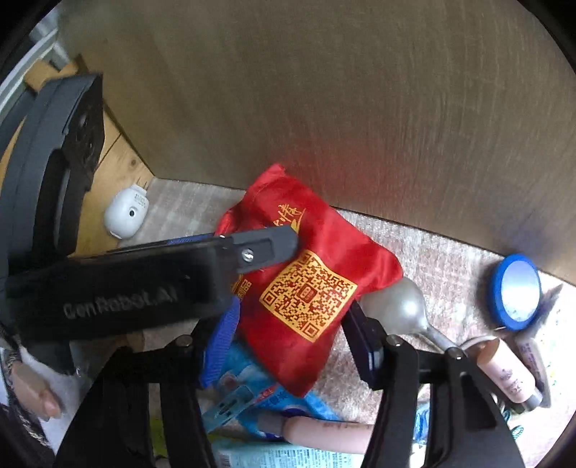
[request] Tell me: the point at <422, 124> or the point at <316, 125>, which is nearer the camera?
[reply] the point at <422, 124>
[request] Can you tell if the point at <306, 235> is more than 5 centimetres away from the camera?
[reply] yes
[request] Can you tell me whether the point at <223, 398> or the point at <305, 95> is closer to the camera?
[reply] the point at <305, 95>
[request] Measure the straight-line distance from the point at <223, 398> to the point at <422, 124>. Measure in centimetres. No need to be exact. Don't use digits.
[reply] twenty centimetres
